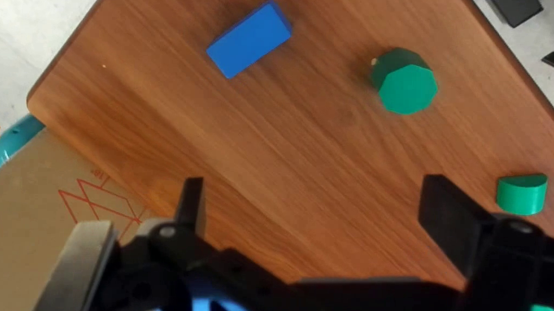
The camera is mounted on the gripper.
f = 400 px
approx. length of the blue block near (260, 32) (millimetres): 61
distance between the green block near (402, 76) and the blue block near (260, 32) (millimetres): 106
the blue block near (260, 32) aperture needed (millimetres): 30
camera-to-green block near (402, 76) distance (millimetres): 284
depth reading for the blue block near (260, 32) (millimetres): 288
